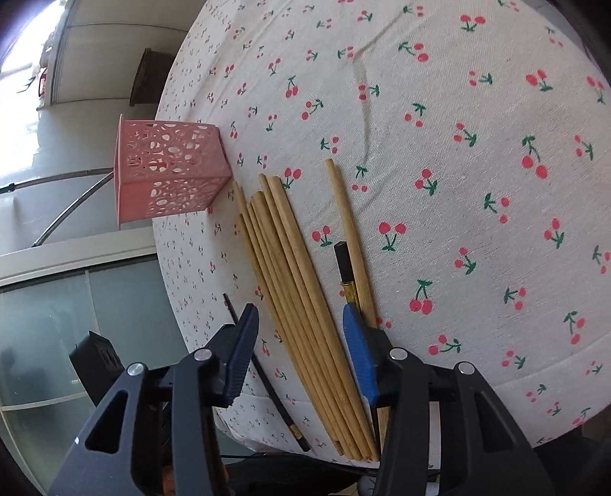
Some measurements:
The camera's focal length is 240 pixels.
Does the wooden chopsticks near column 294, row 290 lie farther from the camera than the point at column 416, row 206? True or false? true
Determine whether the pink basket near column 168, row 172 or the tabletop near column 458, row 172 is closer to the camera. the tabletop
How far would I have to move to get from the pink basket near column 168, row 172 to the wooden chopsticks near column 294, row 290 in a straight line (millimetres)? around 133 mm
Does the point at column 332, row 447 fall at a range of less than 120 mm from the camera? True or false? false
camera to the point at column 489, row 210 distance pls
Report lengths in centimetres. around 7.5 cm
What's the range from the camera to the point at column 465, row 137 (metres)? around 0.075 m
